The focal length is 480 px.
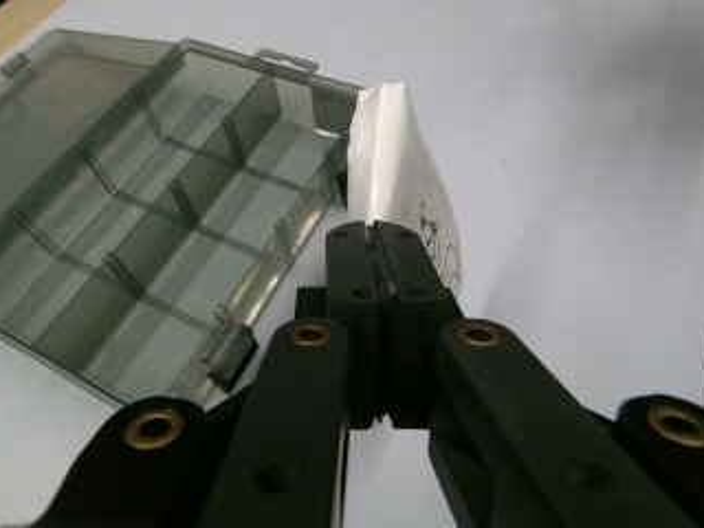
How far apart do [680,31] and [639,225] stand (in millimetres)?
183

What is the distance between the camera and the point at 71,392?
0.221 m

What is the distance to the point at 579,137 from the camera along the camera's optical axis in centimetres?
29.3

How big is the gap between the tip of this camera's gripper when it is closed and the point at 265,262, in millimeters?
111

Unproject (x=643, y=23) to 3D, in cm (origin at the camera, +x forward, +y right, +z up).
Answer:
(34.8, 21.0, 17.4)

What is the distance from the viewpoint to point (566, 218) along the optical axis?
0.262m

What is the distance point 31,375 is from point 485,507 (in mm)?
238

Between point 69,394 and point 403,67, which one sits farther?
point 403,67

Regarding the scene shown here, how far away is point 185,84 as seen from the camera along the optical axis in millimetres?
306

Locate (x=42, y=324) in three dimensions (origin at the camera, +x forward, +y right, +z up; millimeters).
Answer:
(238, -158, -31)

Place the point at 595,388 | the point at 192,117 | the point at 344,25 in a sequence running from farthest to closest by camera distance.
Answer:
the point at 344,25, the point at 192,117, the point at 595,388

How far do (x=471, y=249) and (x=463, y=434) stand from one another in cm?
19.1

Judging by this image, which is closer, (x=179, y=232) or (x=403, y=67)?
(x=179, y=232)

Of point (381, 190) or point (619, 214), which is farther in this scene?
point (619, 214)

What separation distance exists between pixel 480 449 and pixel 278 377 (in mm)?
28

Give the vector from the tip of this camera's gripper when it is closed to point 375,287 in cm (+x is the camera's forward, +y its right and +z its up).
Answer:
(-2.7, -0.2, 0.3)

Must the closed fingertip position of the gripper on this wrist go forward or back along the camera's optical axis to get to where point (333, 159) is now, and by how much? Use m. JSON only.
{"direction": "forward", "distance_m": 0.129}

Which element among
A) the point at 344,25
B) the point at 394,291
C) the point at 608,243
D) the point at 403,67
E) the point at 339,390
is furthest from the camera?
the point at 344,25

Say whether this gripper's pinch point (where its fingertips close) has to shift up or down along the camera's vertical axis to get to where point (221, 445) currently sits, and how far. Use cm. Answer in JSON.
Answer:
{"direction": "down", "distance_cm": 1.8}

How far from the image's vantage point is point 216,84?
30.7 centimetres

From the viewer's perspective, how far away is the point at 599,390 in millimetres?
214

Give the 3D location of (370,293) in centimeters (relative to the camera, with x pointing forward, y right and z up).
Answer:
(8.5, 0.3, -0.5)

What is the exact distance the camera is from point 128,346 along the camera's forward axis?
0.758 feet

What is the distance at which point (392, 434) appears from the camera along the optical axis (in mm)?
207

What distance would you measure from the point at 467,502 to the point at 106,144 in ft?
0.901

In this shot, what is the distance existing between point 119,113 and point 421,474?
249 millimetres

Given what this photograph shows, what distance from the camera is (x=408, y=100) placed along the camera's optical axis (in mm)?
126
